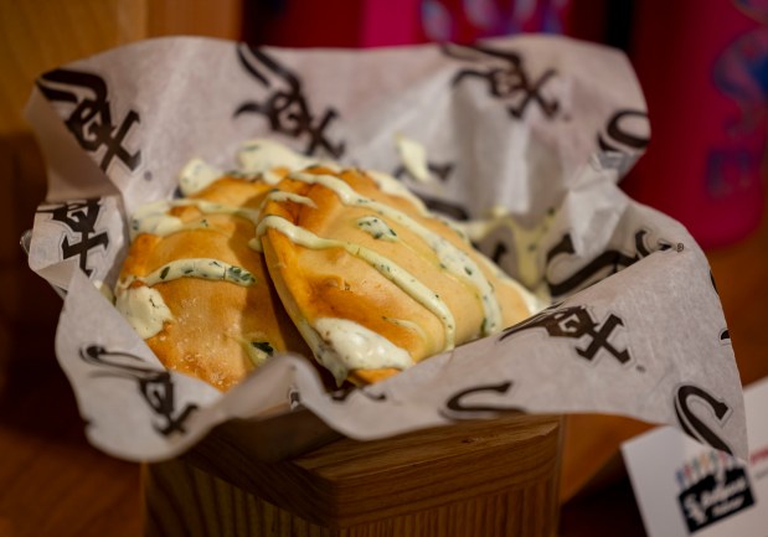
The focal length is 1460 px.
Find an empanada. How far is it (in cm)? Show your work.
Position in the image: (377, 273)
Opposite edges: (263, 213), (491, 332)
Apparent size = sqrt((491 - 263)^2 + (332 - 213)^2) = 257 px
Physical size: about 8.8 cm
Depth = focal length * physical size / apparent size = 1460 * 8.8 / 257 = 50.0 cm
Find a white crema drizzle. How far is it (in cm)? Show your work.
Position in the image: (429, 237)
Opposite edges: (295, 173), (499, 306)
Apparent size = sqrt((499 - 295)^2 + (306 - 173)^2) = 244 px
Physical size: about 8.8 cm
Depth = focal length * physical size / apparent size = 1460 * 8.8 / 244 = 52.7 cm
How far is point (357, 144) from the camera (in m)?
0.651
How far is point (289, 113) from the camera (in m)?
0.639
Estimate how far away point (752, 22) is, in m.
0.727
